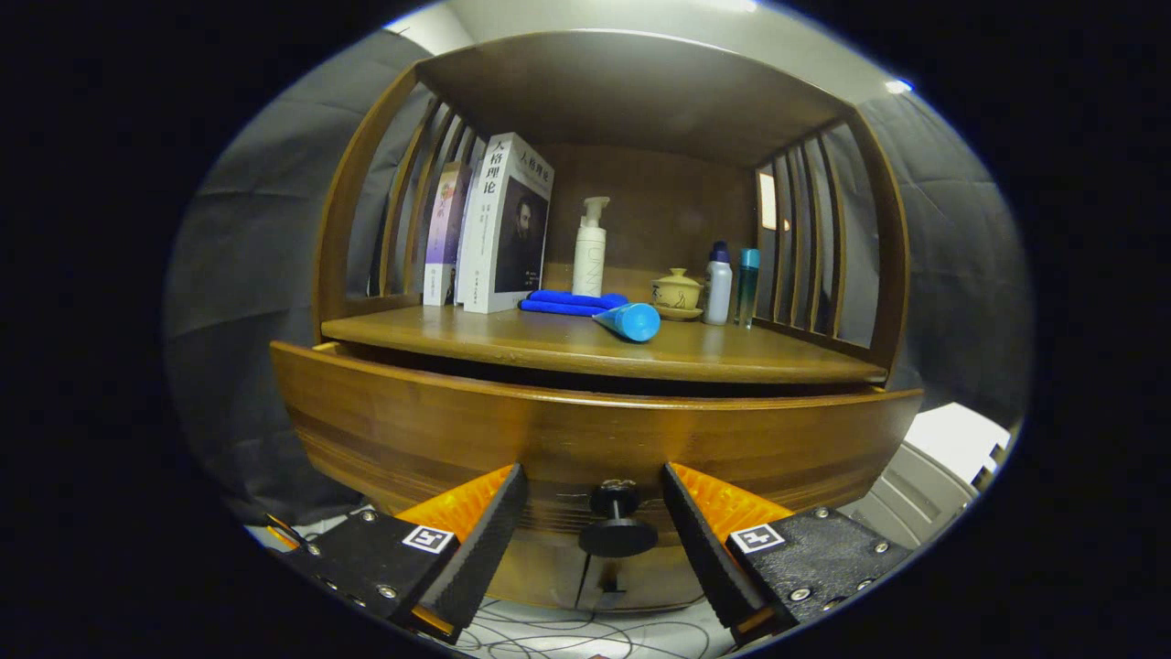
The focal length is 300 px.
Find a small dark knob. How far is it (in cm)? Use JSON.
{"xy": [616, 530], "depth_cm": 10.3}
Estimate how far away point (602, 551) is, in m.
0.105
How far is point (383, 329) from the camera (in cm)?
20.2
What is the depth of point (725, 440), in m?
0.134
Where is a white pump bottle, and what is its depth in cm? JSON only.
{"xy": [590, 247], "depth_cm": 40.0}
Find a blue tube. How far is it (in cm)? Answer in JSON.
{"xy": [631, 320], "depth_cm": 23.0}
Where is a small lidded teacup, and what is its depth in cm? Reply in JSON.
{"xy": [677, 291], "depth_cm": 39.4}
